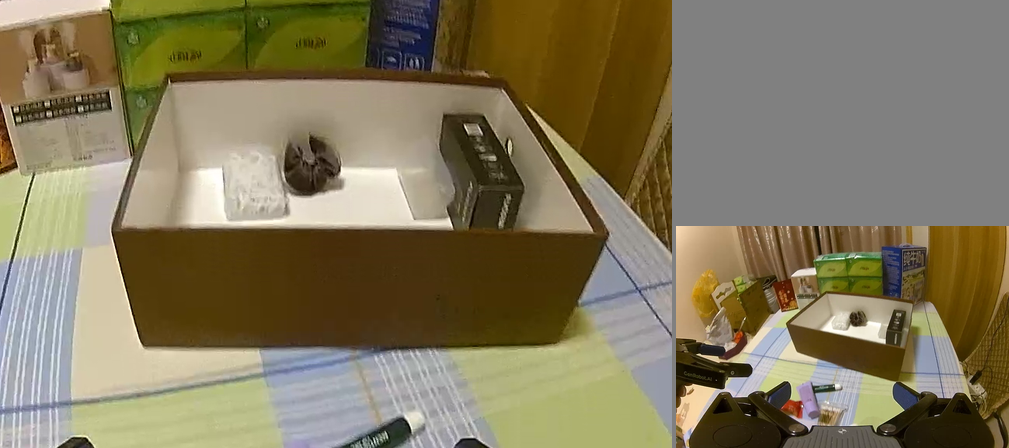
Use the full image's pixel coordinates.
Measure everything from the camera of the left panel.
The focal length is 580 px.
How wide is the dark scrunchie at (311, 166), so I know how far to open the claw? (Unit: centimetres) Roughly is fine. -> 6
What's the distance between the green pen at (374, 444) and the brown box at (364, 290)? (Unit: centimetres) Roughly is fine. -> 10
Depth estimate for the green pen at (374, 444), please. (Unit: centimetres) Roughly is fine. -> 38
What's the z-distance of the white box at (57, 81) from the camera? (Unit: centimetres) Roughly is fine. -> 53
